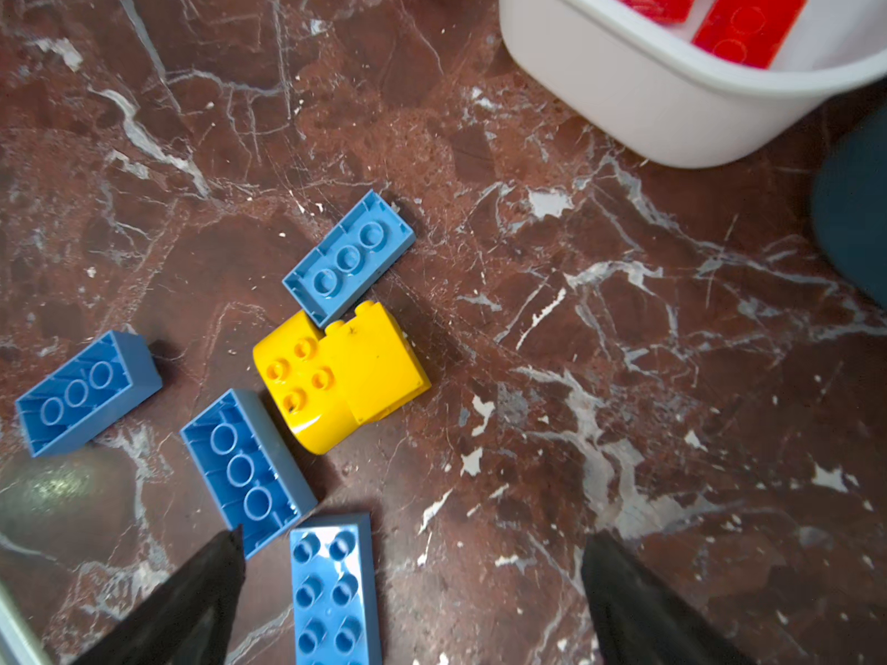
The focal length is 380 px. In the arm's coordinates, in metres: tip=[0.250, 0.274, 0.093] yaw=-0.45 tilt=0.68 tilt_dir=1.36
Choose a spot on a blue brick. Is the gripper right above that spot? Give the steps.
Blue brick: pixel (334, 588)
Where the gripper would land: (437, 484)
Gap right in the image ≈ -0.041 m
Gap up in the image ≈ -0.035 m
Image right, in the arm's axes = (cos(yaw), sin(yaw)) = (cos(-0.45), sin(-0.45)) = (0.900, -0.435)
Image up, in the arm's axes = (-sin(yaw), cos(yaw)) = (0.435, 0.900)
Move = gap right × image right + gap up × image up = -0.041 × (0.900, -0.435) + (-0.035) × (0.435, 0.900) = (-0.052, -0.014) m
Target = tip + move = (0.250, 0.274) + (-0.052, -0.014) = (0.198, 0.260) m
Length of the move = √((-0.052)² + (-0.014)²) = 0.054 m
Lined up (within 0.02 m)? 0.054 ≥ 0.02, so no
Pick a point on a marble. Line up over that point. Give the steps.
Marble: pixel (638, 345)
Where the gripper would land: (437, 484)
Gap right in the image ≈ 0.092 m
Gap up in the image ≈ 0.059 m
Image right, in the arm's axes = (cos(yaw), sin(yaw)) = (cos(-0.45), sin(-0.45)) = (0.900, -0.435)
Image up, in the arm's axes = (-sin(yaw), cos(yaw)) = (0.435, 0.900)
Move = gap right × image right + gap up × image up = 0.092 × (0.900, -0.435) + 0.059 × (0.435, 0.900) = (0.108, 0.013) m
Target = tip + move = (0.250, 0.274) + (0.108, 0.013) = (0.358, 0.287) m
Length of the move = √(0.108² + 0.013²) = 0.109 m
Lined up before the move (within 0.02 m)? 0.109 ≥ 0.02, so no
